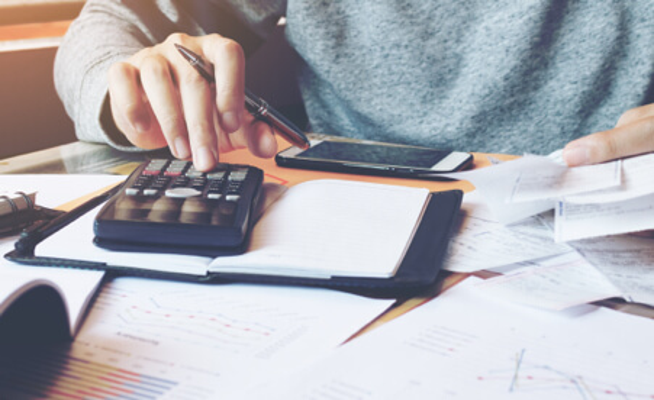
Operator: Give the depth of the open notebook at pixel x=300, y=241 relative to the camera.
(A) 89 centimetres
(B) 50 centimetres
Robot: B
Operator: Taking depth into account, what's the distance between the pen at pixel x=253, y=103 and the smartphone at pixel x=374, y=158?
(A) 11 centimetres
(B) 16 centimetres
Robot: A
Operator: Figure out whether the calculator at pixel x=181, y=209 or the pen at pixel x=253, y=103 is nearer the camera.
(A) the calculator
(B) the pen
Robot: A
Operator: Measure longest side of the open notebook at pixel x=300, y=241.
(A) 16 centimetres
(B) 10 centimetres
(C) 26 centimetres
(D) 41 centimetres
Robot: C
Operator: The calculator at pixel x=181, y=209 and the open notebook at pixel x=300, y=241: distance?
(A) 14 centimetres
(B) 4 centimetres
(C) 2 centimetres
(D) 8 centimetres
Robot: D
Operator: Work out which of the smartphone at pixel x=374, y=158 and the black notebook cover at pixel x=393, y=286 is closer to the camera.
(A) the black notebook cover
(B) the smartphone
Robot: A
